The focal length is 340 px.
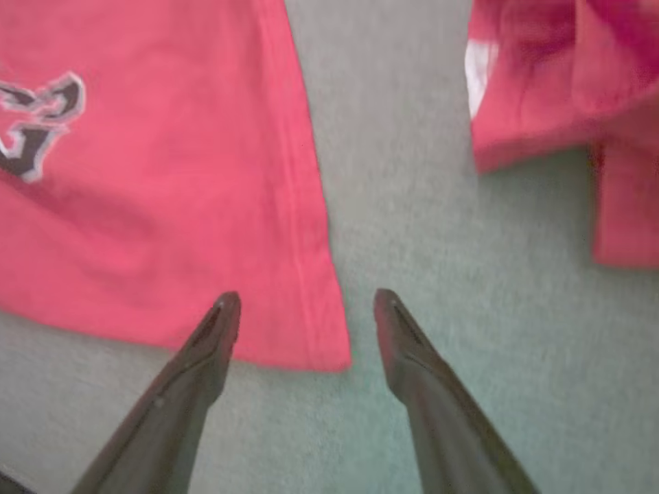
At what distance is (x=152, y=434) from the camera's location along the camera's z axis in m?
0.06

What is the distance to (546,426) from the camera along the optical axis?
141 millimetres

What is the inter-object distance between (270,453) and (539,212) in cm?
17.0

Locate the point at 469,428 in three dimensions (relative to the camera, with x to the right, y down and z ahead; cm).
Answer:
(2.6, 3.4, 6.2)

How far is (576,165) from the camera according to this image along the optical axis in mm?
172

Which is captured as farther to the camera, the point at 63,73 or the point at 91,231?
the point at 63,73

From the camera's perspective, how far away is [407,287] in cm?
16.2

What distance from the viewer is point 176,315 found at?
163 millimetres

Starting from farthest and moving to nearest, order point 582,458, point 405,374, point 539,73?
1. point 539,73
2. point 582,458
3. point 405,374

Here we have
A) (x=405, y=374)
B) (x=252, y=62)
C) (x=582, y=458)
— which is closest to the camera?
(x=405, y=374)

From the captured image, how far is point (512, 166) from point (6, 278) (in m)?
0.28

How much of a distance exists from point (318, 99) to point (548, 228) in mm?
134

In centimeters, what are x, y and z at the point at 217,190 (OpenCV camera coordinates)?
(-5.9, -2.9, 17.5)

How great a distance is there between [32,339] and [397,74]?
0.830 feet

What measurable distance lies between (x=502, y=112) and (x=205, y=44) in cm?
17.1

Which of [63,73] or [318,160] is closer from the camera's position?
[318,160]

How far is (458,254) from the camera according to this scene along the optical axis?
164 millimetres

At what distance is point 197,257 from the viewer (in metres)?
0.17

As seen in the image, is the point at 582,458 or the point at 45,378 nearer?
the point at 582,458

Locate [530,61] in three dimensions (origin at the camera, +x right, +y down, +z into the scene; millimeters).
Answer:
(91, -84, 165)

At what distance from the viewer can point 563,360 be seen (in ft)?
0.49

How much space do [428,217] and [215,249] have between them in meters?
0.11

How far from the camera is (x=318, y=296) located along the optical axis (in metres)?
0.16
